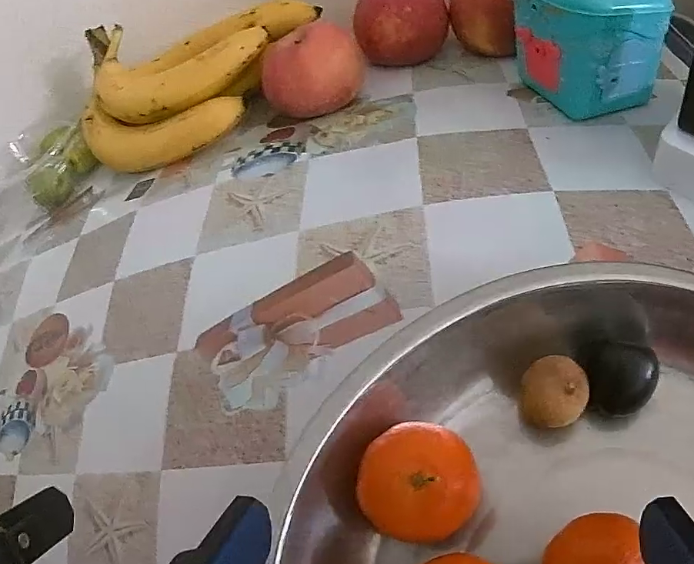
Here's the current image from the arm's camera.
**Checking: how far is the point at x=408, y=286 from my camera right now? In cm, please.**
21.0 centimetres, roughly.

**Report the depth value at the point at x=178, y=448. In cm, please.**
Around 19.9 centimetres.

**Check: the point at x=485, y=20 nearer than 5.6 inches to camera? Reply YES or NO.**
NO

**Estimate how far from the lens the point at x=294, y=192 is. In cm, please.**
Somewhere near 27.4 centimetres.

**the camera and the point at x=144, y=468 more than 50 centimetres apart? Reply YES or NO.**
NO

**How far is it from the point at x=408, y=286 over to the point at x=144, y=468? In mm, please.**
About 152 millimetres.

